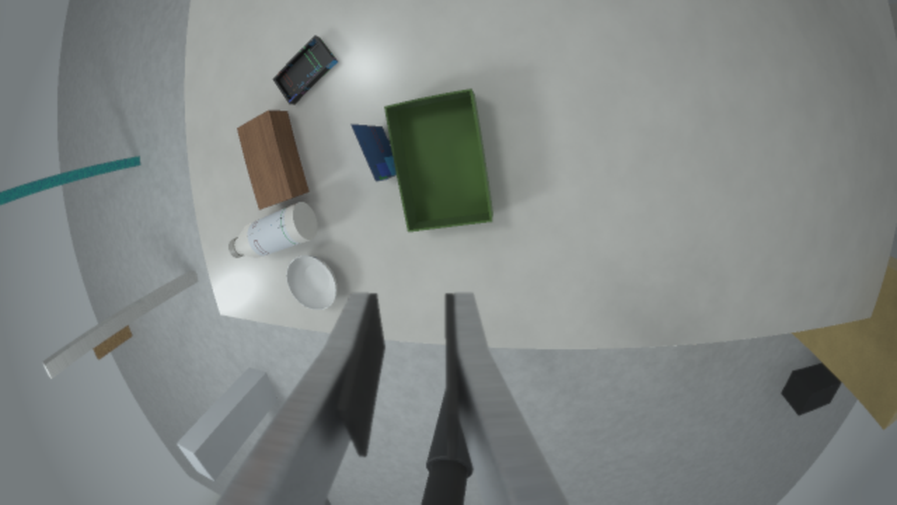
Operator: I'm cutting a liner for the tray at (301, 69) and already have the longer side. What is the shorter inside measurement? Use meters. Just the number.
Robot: 0.04
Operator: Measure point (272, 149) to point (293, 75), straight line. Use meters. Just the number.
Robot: 0.11
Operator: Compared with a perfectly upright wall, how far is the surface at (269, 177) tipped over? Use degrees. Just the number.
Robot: 90
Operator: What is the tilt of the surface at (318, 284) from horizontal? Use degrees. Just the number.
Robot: 1
